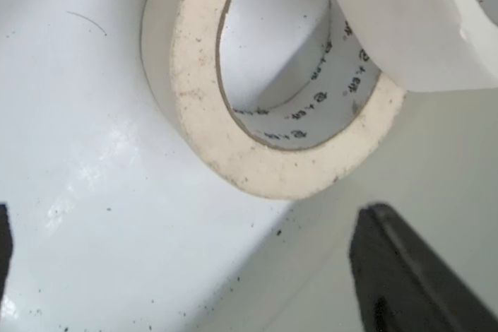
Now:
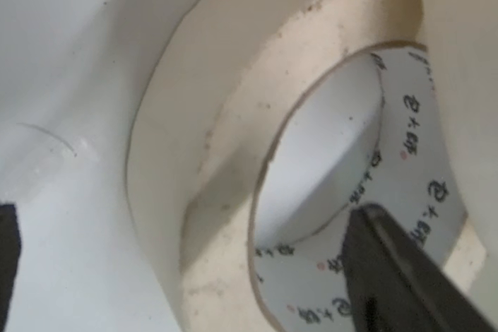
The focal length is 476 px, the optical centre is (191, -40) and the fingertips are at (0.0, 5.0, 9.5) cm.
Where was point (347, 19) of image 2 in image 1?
out of view
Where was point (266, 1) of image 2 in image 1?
out of view
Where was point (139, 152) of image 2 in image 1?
[146, 31]
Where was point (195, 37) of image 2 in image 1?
out of view
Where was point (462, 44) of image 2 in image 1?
out of view
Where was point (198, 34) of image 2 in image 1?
out of view
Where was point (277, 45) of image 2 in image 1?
out of view
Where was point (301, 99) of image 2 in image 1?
out of view
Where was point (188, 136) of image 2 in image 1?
[172, 0]
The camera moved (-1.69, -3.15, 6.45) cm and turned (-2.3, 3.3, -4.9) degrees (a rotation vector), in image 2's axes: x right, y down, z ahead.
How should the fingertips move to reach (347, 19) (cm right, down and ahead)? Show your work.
Same point in image 1: out of view, so can't triangulate
Estimated depth ≈ 11.2 cm
Right of the camera = (x − centre x) × depth ÷ focal length = (347 − 191) × 11.2 ÷ 476 = 3.7 cm
Down from the camera = (y − centre y) × depth ÷ focal length = (19 − (-40)) × 11.2 ÷ 476 = 1.4 cm
Offset = (right, down, depth) − fingertips = (3.7, 1.4, 11.2) − (0.0, 5.0, 9.5) = (3.7, -3.6, 1.7) cm
Between the fingers? no
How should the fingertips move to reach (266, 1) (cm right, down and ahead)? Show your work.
Same point in image 1: out of view, so can't triangulate
Estimated depth ≈ 11.7 cm
Right of the camera = (x − centre x) × depth ÷ focal length = (266 − 191) × 11.7 ÷ 476 = 1.8 cm
Down from the camera = (y − centre y) × depth ÷ focal length = (1 − (-40)) × 11.7 ÷ 476 = 1.0 cm
Offset = (right, down, depth) − fingertips = (1.8, 1.0, 11.7) − (0.0, 5.0, 9.5) = (1.8, -4.0, 2.2) cm
Between the fingers? no
